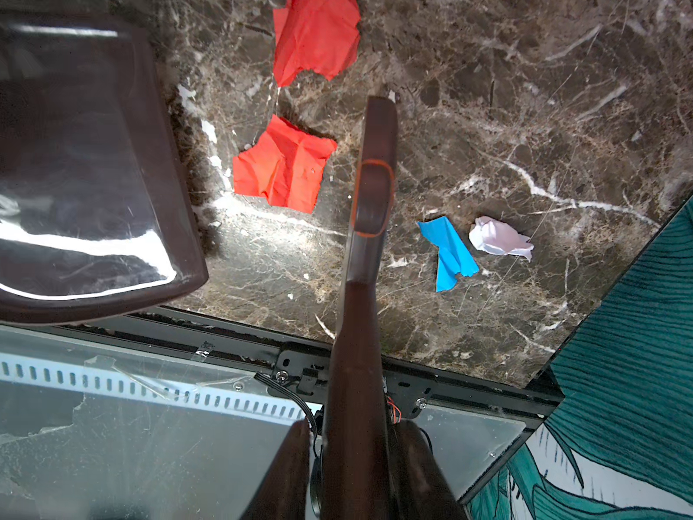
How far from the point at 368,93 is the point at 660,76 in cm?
23.7

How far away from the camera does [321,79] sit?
214mm

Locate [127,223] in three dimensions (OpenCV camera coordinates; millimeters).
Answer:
(-170, -26, 230)

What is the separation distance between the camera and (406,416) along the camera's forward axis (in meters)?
0.08

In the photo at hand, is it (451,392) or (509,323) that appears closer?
(509,323)

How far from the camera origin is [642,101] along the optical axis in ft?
0.80

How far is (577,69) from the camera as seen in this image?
228 millimetres

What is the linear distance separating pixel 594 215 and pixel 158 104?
0.39 metres

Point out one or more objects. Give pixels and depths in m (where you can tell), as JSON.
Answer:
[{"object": "dark brown brush", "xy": [372, 180]}, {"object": "dustpan", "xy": [51, 180], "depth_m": 0.208}]

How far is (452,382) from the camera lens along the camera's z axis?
373mm

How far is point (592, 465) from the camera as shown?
1.174ft

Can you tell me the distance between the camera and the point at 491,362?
14.24 inches

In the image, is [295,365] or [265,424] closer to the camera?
[295,365]

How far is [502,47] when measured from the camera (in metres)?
0.22

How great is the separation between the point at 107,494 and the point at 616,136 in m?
0.70

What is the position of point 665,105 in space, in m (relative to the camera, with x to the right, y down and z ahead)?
(0.269, -0.122, 0.246)

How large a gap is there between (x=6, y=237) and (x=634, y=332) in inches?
24.86

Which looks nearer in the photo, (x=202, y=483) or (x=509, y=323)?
(x=509, y=323)
